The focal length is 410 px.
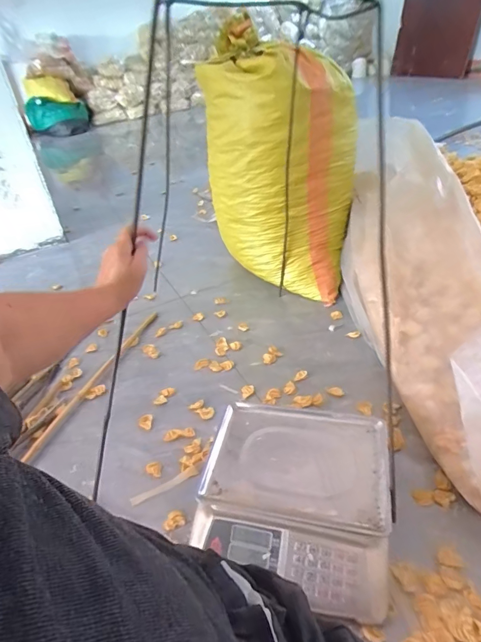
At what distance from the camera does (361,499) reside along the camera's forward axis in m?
0.714

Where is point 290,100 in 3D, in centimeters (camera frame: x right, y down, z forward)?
(13.2, -58.0, 107.0)

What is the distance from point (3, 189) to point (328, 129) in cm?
142.8

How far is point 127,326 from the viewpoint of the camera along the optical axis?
1346mm

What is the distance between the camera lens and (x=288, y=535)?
70.8 centimetres

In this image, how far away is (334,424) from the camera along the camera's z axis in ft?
2.777

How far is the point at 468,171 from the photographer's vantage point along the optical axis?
1317 mm

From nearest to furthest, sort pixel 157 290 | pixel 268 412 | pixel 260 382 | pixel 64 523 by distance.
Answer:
pixel 64 523, pixel 268 412, pixel 260 382, pixel 157 290

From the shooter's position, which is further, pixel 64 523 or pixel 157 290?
pixel 157 290

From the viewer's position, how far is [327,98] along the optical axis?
1094mm

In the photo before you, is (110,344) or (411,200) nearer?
(411,200)

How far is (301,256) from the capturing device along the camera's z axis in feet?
4.379

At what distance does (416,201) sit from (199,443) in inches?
35.14

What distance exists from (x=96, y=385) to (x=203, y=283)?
59.0 centimetres

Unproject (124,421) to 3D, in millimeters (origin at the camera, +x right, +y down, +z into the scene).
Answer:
(-294, 257, 1032)

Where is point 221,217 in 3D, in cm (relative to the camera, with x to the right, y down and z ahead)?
(-6.4, -35.5, 139.1)

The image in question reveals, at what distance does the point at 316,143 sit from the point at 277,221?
0.811 ft

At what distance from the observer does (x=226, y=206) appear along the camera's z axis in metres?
1.332

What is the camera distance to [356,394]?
1.104 meters

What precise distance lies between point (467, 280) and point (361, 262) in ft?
0.870

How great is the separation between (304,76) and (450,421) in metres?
0.901

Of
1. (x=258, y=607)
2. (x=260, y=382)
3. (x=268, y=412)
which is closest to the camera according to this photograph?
(x=258, y=607)

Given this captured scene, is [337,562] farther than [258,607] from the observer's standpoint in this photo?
Yes
